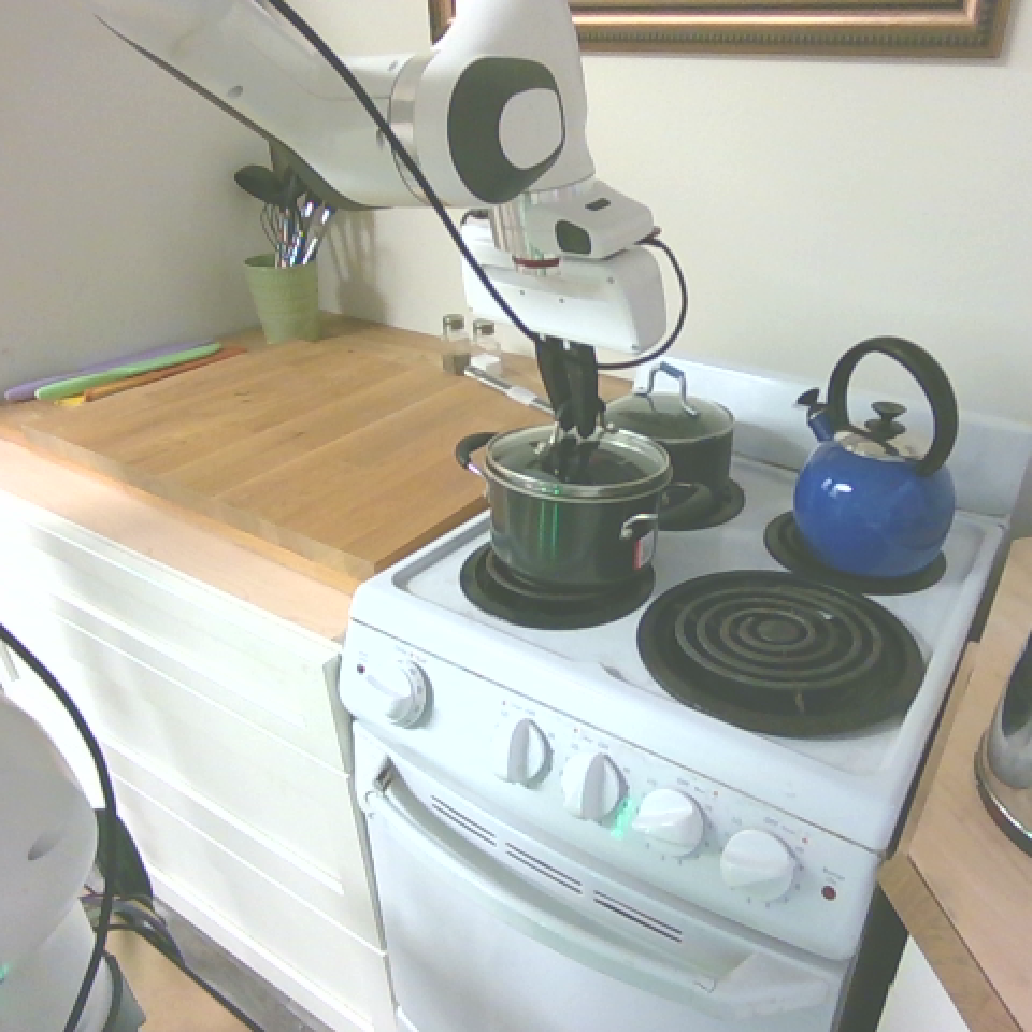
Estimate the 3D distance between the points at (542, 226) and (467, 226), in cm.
13.3
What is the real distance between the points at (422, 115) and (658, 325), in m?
0.228
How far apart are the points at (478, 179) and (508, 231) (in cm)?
10.9
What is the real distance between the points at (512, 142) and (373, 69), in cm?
10.2
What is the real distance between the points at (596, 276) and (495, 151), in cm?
13.7
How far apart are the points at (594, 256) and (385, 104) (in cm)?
16.8
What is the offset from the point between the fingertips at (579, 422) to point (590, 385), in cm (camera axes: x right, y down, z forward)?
1.0, -2.8, -3.0
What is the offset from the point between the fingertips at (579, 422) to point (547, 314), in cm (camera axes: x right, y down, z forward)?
-2.5, -7.9, -7.5
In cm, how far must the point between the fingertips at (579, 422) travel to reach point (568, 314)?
11.9
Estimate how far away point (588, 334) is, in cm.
67.3
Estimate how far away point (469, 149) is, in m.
0.512
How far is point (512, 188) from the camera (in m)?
0.546
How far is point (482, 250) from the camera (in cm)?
70.6
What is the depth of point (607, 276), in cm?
61.8
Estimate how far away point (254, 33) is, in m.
0.490
